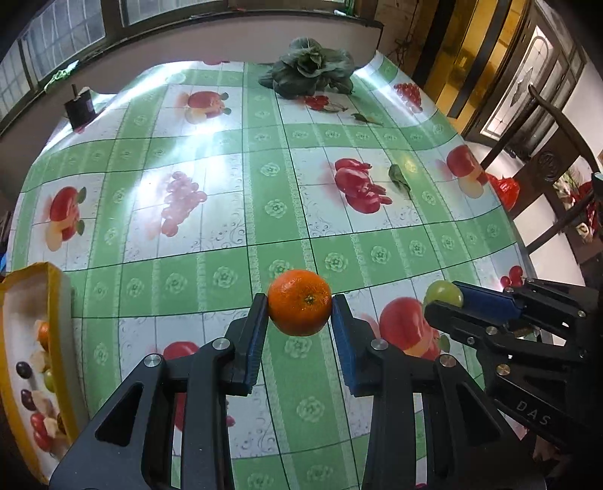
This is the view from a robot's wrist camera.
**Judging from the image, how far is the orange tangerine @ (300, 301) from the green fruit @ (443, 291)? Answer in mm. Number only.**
91

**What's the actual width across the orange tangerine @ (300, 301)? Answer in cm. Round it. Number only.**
3

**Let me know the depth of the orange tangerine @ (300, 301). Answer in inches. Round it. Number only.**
4

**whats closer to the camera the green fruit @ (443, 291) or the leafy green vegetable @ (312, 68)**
green fruit

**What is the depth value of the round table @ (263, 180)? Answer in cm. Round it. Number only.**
26

